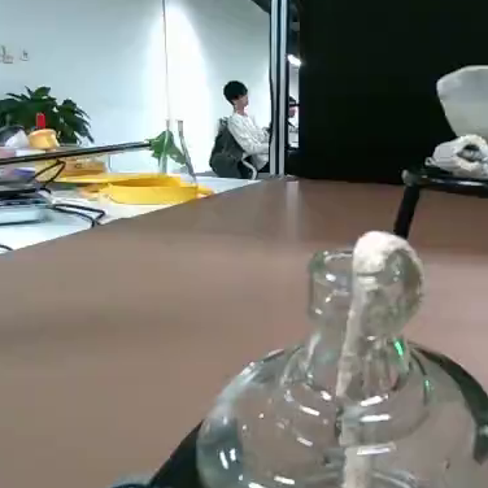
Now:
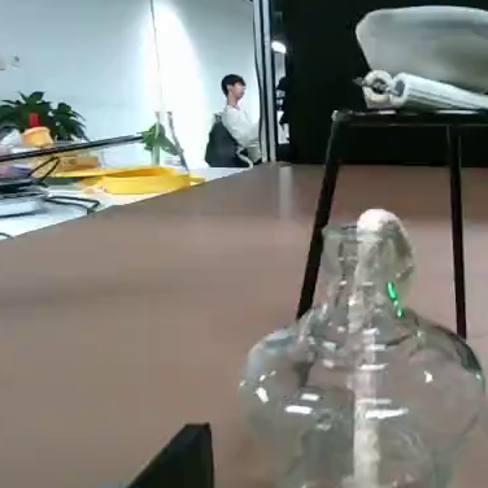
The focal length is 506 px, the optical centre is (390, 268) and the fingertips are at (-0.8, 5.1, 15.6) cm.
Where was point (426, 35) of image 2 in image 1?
out of view
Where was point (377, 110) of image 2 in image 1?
[461, 180]
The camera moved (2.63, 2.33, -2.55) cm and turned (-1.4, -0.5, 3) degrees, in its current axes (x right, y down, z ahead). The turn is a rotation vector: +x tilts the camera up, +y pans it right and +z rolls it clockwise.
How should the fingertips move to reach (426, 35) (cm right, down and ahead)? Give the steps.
Match in image 1: out of view, so can't triangulate
Depth ~ 16.6 cm
Right of the camera = (x - centre x) * depth / focal length = (426 - 390) * 16.6 / 506 = 1.2 cm
Down from the camera = (y - centre y) * depth / focal length = (35 - 268) * 16.6 / 506 = -7.6 cm
Offset = (right, down, depth) - fingertips = (1.2, -7.6, 16.6) - (-0.8, 5.1, 15.6) = (2.0, -12.7, 1.0) cm
Between the fingers? no
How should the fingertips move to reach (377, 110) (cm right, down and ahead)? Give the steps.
Match in image 1: (461, 180)
Lens distortion: small
With the camera's turn undone = (461, 180) rotated by (1.4, 0.5, -3) degrees = (461, 163)
Shift in x = 461 - 377 = 84 px
Pixels from centre = 461 - 390 = 71 px
Depth = (focal length * move right - pixels from centre * move ahead) / shift = (506 * 2.63 - 71 * (-2.55)) / 84 = (1330.78 - (-181.05)) / 84 = 1511.83 / 84 = 18.0 cm
Right of the camera = (x - centre x) * depth / focal length = (377 - 390) * 18.0 / 506 = -0.5 cm
Down from the camera = (y - centre y) * depth / focal length = (110 - 268) * 18.0 / 506 = -5.6 cm
Offset = (right, down, depth) - fingertips = (-0.5, -5.6, 18.0) - (-0.8, 5.1, 15.6) = (0.3, -10.7, 2.4) cm
Between the fingers? no
